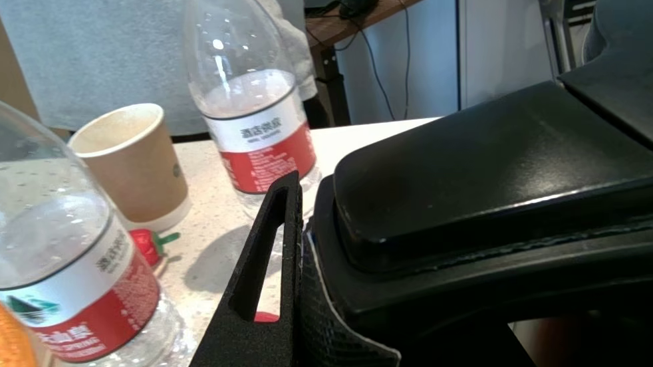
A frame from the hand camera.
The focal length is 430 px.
### Report the depth value at the spot at pixel (12, 144). In inches, please. Tell me briefly.
Approximately 6.5 inches.

### Which is nearest the camera out of the spot at pixel (133, 225) and the spot at pixel (312, 5)? Answer in a sentence.
It's the spot at pixel (133, 225).

### Range to the spot at pixel (399, 62)? In inches, please. Tell me briefly.
Looks like 61.8 inches.

### Along the viewing direction, how far away is the spot at pixel (255, 40)? In inches, please. Tell me briefly.
Somewhere near 9.8 inches.

### depth of the spot at pixel (310, 163)
In inches, please. Tell me briefly.
Roughly 11.6 inches.

